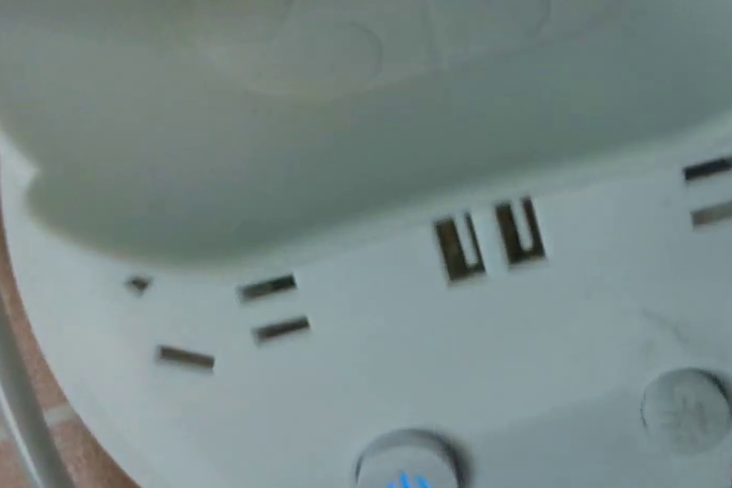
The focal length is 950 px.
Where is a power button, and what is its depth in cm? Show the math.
Pixel: (407, 479)
Edge pixels: (355, 482), (461, 482)
Span in the image = 461 − 355 = 106 px
Actual span ≈ 1.5 cm
Depth = focal length × actual span ÷ span in the image = 950 × 1.5 ÷ 106 = 13.4 cm
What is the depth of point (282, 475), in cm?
13.6
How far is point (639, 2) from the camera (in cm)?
11.6
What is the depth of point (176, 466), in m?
0.137
